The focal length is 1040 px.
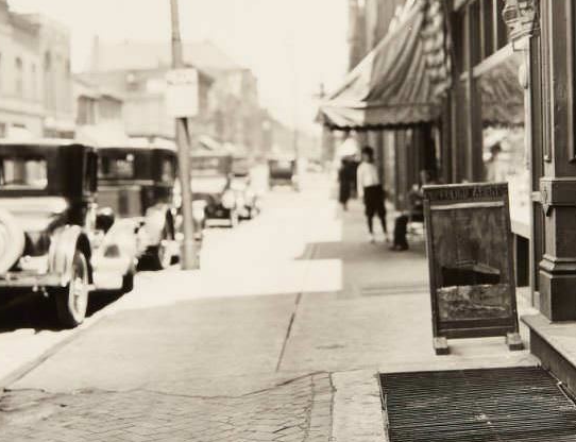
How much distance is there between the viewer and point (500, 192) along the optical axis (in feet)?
25.1

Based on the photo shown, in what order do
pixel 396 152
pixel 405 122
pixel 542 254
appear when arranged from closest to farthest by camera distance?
pixel 542 254 < pixel 405 122 < pixel 396 152

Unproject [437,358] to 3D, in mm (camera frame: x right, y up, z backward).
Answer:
(1119, -1032, -7746)

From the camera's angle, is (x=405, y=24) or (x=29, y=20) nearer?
(x=405, y=24)

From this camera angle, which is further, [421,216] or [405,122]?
[421,216]

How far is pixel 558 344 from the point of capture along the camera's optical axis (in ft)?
21.6

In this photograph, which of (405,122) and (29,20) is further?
(29,20)

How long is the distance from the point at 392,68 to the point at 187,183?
3.74 metres

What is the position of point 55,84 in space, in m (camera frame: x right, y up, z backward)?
(-13.05, 7.69, -59.71)

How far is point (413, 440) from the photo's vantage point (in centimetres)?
553

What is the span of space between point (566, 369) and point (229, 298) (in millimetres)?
6515

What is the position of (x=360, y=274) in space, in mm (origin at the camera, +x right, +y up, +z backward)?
(1010, -745, -14405)

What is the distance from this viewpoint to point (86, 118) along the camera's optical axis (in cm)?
6650

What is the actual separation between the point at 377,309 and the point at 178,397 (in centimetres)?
396

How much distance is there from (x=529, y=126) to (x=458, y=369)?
9.08 feet

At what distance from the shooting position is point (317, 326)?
989 centimetres

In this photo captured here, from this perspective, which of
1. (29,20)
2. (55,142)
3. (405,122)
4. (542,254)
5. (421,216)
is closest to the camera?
(542,254)

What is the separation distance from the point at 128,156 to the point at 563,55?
402 inches

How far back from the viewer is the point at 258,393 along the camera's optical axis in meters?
7.21

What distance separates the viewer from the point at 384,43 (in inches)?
672

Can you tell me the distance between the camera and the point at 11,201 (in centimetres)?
1195

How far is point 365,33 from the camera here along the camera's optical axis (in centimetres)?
5449

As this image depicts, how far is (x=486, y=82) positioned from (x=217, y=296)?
14.4 ft
